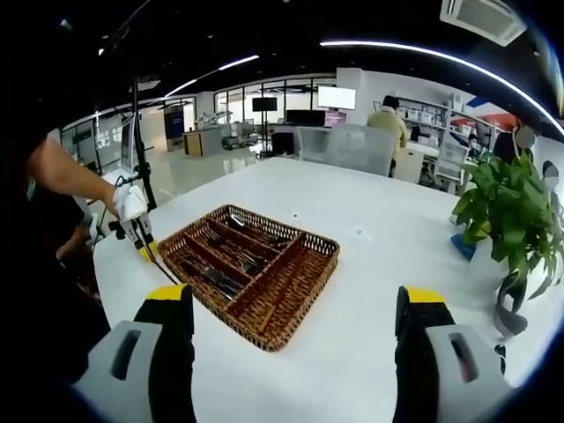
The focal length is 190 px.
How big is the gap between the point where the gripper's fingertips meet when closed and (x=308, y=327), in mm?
200

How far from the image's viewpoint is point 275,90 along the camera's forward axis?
5337mm

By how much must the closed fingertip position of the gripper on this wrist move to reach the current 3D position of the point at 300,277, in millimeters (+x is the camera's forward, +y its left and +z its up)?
(230, -4, -89)

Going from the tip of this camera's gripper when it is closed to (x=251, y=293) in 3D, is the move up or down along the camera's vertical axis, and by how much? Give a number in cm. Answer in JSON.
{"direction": "down", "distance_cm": 9.8}

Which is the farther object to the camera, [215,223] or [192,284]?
[215,223]

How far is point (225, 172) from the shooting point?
3.562 meters

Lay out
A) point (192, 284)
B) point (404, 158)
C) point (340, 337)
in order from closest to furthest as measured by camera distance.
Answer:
point (340, 337), point (192, 284), point (404, 158)

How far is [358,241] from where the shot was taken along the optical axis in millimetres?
469

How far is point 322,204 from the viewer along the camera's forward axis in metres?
0.641

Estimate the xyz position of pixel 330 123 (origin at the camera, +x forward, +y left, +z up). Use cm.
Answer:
(290.6, -63.7, 139.5)

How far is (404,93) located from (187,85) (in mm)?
6612

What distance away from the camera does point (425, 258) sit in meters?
0.391

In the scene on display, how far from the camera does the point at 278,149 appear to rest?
4.725 m

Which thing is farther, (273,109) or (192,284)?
(273,109)

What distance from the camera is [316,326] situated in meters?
0.263

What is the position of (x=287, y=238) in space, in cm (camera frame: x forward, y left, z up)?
(43.6, 1.1, -7.7)

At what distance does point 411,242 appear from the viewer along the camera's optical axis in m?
0.450

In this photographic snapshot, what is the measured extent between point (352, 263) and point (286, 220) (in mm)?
235

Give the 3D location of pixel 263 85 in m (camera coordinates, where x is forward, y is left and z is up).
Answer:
(5.323, 0.968, 4.070)

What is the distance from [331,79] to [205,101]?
4544mm

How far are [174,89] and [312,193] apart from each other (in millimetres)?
6882

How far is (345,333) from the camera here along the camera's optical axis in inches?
9.76

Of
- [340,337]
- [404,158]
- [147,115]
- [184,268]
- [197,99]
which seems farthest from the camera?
[197,99]

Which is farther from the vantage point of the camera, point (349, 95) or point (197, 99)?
point (197, 99)

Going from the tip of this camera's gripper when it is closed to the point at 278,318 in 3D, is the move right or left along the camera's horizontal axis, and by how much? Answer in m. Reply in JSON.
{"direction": "left", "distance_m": 0.034}

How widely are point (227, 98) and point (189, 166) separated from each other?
3361 mm

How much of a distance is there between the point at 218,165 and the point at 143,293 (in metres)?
4.160
